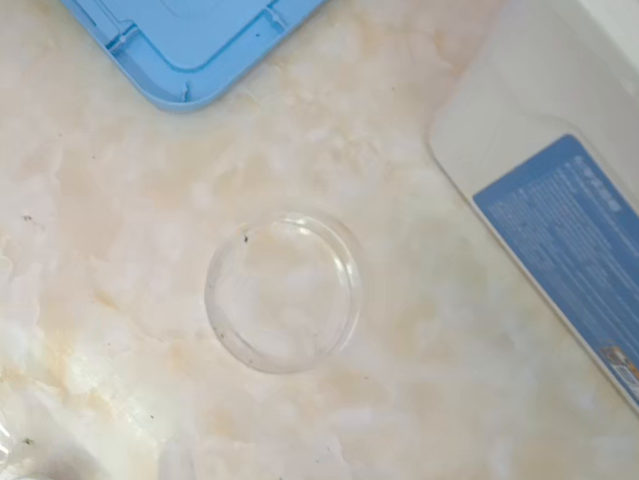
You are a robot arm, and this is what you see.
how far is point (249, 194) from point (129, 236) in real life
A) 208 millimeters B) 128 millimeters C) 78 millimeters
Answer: C) 78 millimeters
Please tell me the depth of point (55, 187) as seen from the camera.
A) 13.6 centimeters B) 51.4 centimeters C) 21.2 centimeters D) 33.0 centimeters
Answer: D) 33.0 centimeters
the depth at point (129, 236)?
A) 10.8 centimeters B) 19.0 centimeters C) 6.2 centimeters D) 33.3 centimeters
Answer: D) 33.3 centimeters
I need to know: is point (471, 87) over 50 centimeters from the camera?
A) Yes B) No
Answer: B) No
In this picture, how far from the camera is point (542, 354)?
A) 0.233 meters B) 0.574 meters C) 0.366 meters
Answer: C) 0.366 meters
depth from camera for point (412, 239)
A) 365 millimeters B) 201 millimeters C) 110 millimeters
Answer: A) 365 millimeters
